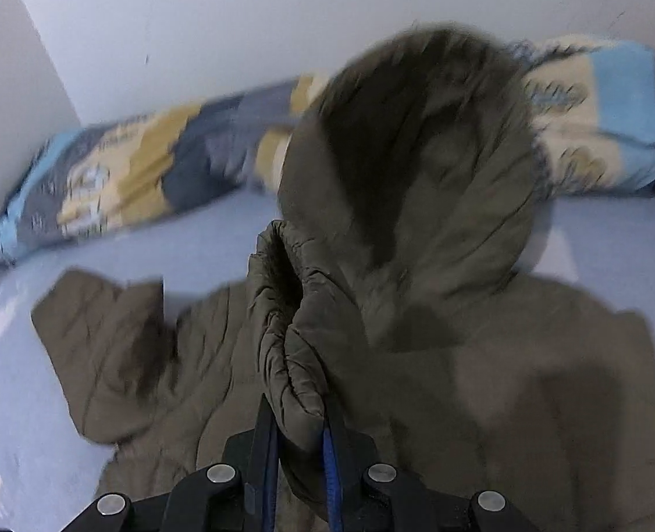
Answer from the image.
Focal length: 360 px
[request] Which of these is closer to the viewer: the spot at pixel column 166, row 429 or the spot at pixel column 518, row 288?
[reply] spot at pixel column 166, row 429
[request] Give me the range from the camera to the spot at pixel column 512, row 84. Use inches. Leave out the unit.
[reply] 10.8
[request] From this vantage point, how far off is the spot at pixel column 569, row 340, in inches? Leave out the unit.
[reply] 10.0
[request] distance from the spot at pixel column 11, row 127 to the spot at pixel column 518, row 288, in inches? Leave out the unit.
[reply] 49.4
